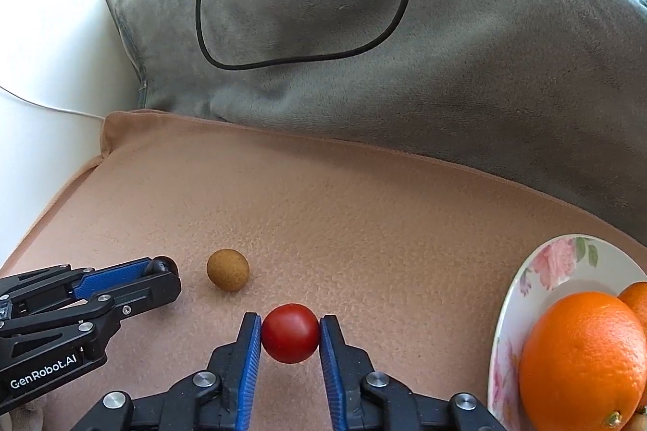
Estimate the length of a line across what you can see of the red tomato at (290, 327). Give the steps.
Actual span ≈ 2.5 cm
Edges: (290, 303), (290, 363)
Span in pixels = 363 - 303 = 60 px
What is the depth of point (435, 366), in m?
0.13
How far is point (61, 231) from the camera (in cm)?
26.2
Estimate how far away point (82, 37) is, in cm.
22.9
